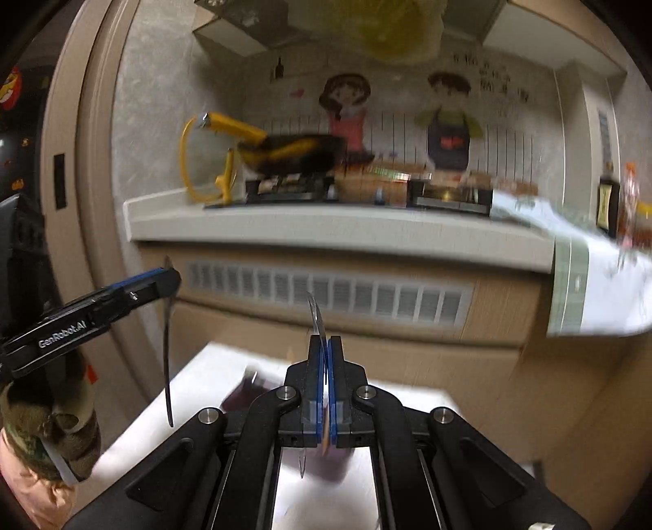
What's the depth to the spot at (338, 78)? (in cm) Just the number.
73.8
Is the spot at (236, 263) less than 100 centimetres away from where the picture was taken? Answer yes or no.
yes
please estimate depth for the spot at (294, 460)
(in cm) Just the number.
28.0
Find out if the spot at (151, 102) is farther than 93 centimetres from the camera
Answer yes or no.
no
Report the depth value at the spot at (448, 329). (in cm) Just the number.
39.7
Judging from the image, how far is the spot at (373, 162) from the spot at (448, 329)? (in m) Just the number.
0.679
